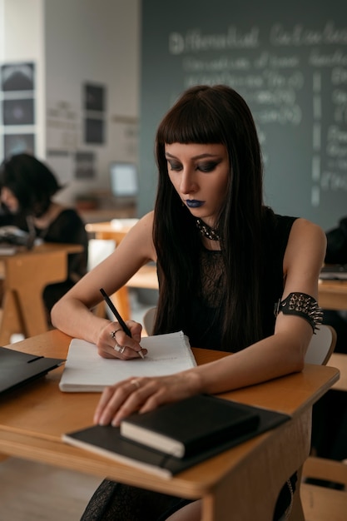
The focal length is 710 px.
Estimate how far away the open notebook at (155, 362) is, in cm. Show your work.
Edge pixels: (63, 371), (196, 363)
Real size ≈ 26.2 cm
Size in the image = √((196 − 63)² + (371 − 363)²) = 133 px
Distance from the camera = focal length × real size / size in the image = 710 × 26.2 / 133 = 139.9 cm
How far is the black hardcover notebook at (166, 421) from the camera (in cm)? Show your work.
Edge pixels: (64, 440), (289, 417)
Real size ≈ 31.1 cm
Size in the image = √((289 − 64)² + (440 − 417)²) = 226 px
Distance from the camera = focal length × real size / size in the image = 710 × 31.1 / 226 = 97.7 cm
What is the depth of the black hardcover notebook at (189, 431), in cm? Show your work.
Edge pixels: (120, 428), (259, 417)
Real size ≈ 19.6 cm
Size in the image = √((259 − 120)² + (428 − 417)²) = 139 px
Distance from the camera = focal length × real size / size in the image = 710 × 19.6 / 139 = 100.1 cm
